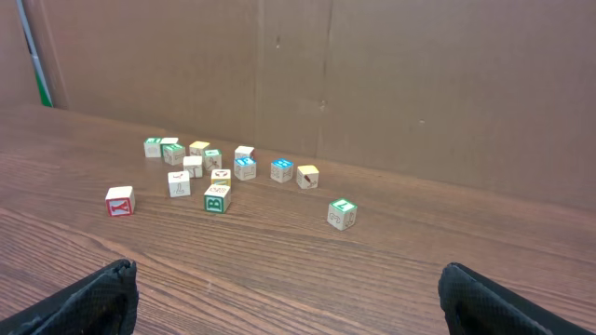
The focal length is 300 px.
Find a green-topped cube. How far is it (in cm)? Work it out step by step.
Pixel: (342, 213)
Edges: (339, 229), (344, 199)
Span in the image = √((344 − 339)² + (229 − 199)²) = 30 px
Physical span ≈ 4.2 cm
Distance from the camera = focal length × physical span ÷ span in the image = 300 × 4.2 ÷ 30 = 42.0 cm
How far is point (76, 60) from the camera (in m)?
0.82
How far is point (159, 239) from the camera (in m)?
0.38
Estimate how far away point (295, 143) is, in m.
0.67
